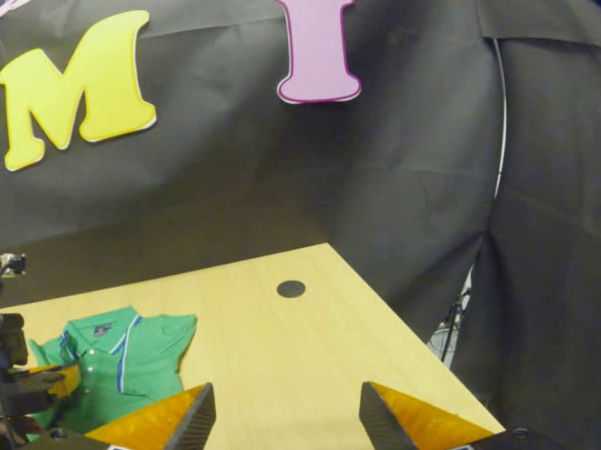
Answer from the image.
How far is the spot at (188, 68) from where the picture was taken?
A: 16 in
B: 34 in
-> A
distance from camera to the spot at (201, 93)?
A: 32 in
B: 17 in
C: 9 in
D: 61 in
-> B
Can you tell how far the spot at (261, 439) is from the camera?
A: 5 in
B: 10 in
C: 2 in
D: 20 in
-> B
